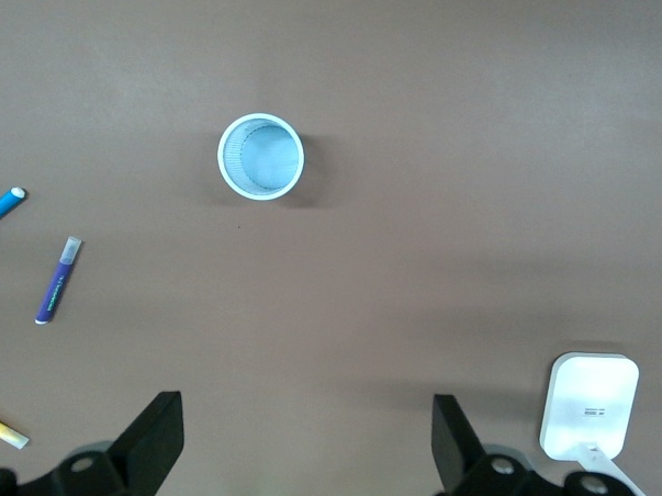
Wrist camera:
To face the blue cup near x=259, y=156 head-on, the arm should shift in its camera frame up.
In this image, the blue cup near x=259, y=156 sits on the gripper's left.
The forward distance from the fingertips along the approach axis to the blue cup near x=259, y=156 is 39.1 centimeters.
